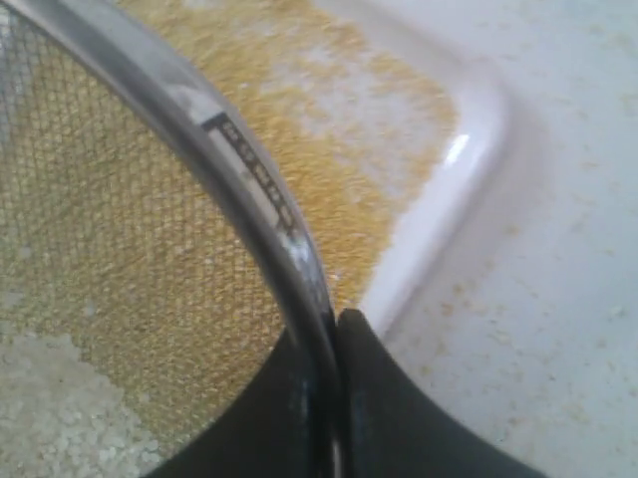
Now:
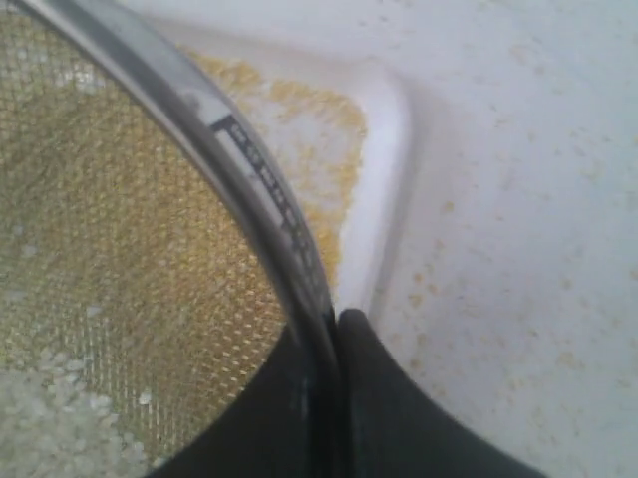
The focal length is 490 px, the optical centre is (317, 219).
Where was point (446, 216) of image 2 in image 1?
[503, 236]
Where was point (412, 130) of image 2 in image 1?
[497, 142]
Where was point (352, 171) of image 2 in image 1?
[426, 165]
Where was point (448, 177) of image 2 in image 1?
[518, 199]
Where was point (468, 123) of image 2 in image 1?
[554, 151]
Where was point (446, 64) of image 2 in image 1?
[552, 86]
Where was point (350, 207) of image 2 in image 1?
[414, 200]
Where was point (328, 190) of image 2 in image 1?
[398, 176]
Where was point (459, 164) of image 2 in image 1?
[533, 189]
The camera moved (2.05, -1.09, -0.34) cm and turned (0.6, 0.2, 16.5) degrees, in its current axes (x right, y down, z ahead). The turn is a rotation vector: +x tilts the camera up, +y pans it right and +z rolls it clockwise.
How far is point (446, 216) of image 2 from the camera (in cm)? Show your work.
Match in image 1: (503, 236)
Lens distortion: small
With the camera's turn undone = (503, 236) rotated by (-0.6, -0.2, -16.5) degrees = (499, 188)
Disparity in x = 499 - 446 = 53 px
Pixels from centre = 499 - 317 = 182 px
Depth = (focal length × move right - pixels from centre × move ahead) / disparity = (490 × 2.05 - 182 × (-0.34)) / 53 = (1004.5 - (-61.88)) / 53 = 1066.38 / 53 = 20.1 cm
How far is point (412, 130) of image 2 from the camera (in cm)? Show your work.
Match in image 1: (497, 142)
Lens distortion: small
With the camera's turn undone = (497, 142) rotated by (-0.6, -0.2, -16.5) degrees = (466, 100)
Disparity in x = 466 - 412 = 54 px
Pixels from centre = 466 - 317 = 149 px
Depth = (focal length × move right - pixels from centre × move ahead) / disparity = (490 × 2.05 - 149 × (-0.34)) / 54 = (1004.5 - (-50.66)) / 54 = 1055.16 / 54 = 19.5 cm
